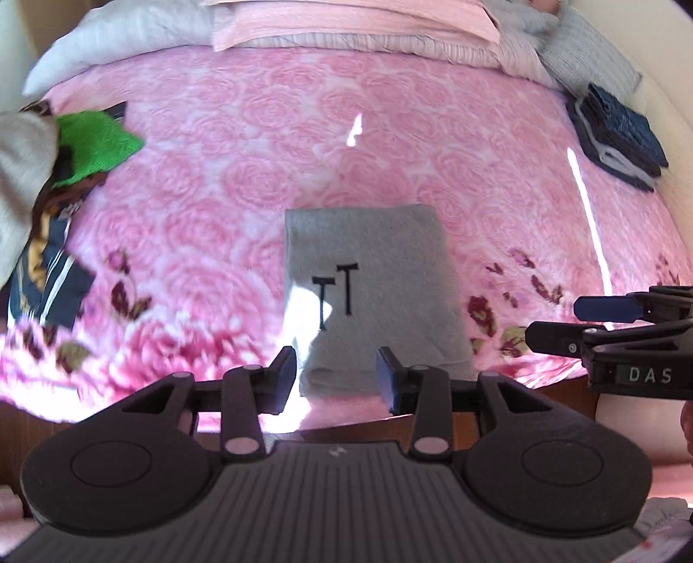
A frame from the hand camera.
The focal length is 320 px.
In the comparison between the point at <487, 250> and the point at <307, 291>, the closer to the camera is the point at <307, 291>.
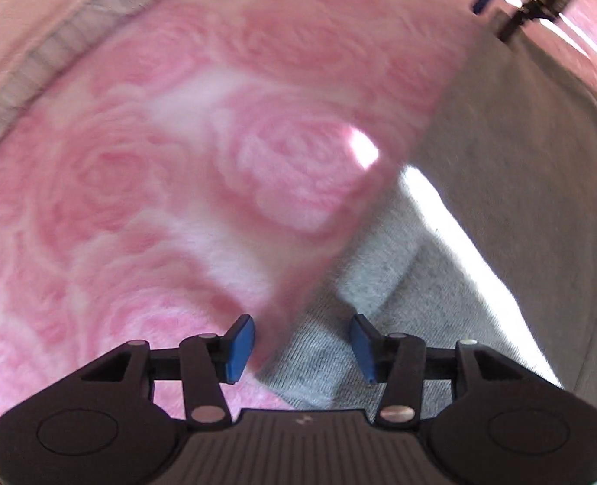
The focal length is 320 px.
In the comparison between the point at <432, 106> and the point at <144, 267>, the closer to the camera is the point at <144, 267>.
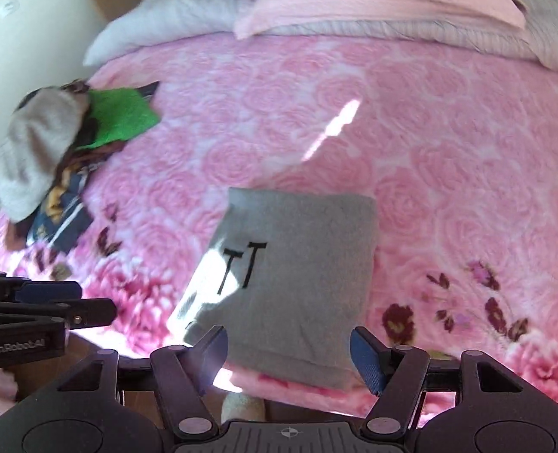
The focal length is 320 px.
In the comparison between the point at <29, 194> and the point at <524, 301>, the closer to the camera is the point at <524, 301>.
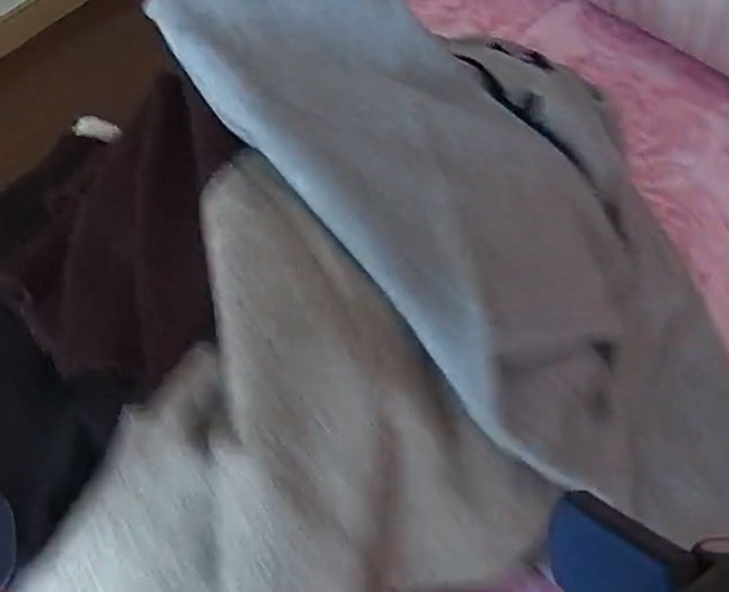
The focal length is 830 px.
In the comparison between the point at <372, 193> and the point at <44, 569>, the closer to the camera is the point at <44, 569>.
